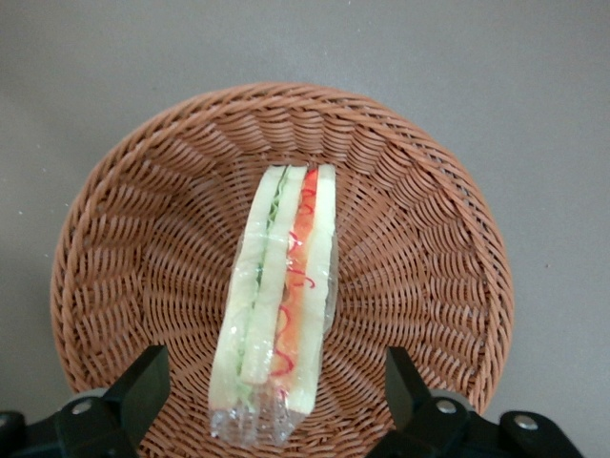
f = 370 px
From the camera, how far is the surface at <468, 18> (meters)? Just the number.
0.255
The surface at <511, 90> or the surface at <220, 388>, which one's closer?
surface at <220, 388>
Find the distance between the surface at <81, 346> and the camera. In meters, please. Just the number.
0.246
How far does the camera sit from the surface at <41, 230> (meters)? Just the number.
0.280
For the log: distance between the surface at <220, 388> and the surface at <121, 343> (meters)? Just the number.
0.142
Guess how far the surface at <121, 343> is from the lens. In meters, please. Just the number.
0.265
